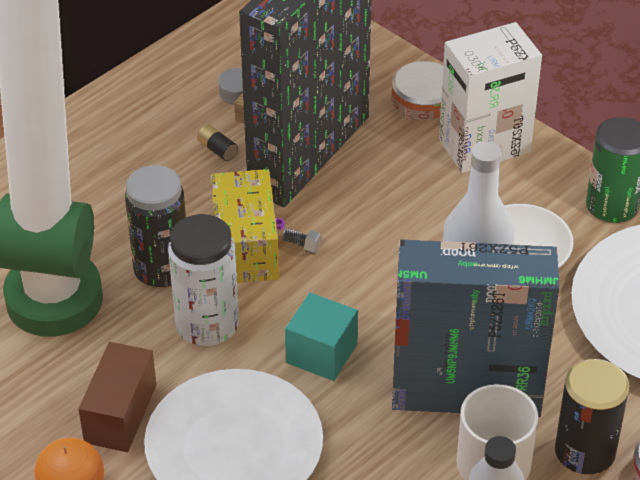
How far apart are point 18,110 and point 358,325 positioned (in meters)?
0.469

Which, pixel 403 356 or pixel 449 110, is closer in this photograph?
pixel 403 356

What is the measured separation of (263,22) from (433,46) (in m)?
1.576

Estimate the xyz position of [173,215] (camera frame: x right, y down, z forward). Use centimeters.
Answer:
(-16.6, -2.8, 195.9)

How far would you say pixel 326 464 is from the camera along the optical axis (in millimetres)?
1861

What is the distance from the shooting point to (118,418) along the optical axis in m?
1.832

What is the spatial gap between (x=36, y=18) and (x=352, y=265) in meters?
0.519

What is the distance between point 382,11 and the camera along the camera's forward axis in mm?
3554

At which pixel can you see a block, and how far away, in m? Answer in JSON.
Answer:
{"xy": [117, 396], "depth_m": 1.850}

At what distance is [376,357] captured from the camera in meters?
1.965

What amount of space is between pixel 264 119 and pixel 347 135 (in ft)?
0.638

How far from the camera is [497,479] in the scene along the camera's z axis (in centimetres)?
167.2

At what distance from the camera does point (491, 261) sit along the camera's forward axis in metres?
1.777

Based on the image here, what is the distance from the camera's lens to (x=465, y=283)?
5.761 feet

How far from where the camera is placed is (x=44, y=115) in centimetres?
181.8

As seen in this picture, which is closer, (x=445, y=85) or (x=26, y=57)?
(x=26, y=57)

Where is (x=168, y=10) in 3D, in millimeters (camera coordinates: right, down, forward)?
(-298, -451, 3391)

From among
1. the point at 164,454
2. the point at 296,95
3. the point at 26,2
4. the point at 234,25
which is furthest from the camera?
the point at 234,25

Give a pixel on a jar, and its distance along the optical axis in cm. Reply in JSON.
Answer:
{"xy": [153, 221], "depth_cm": 195.3}
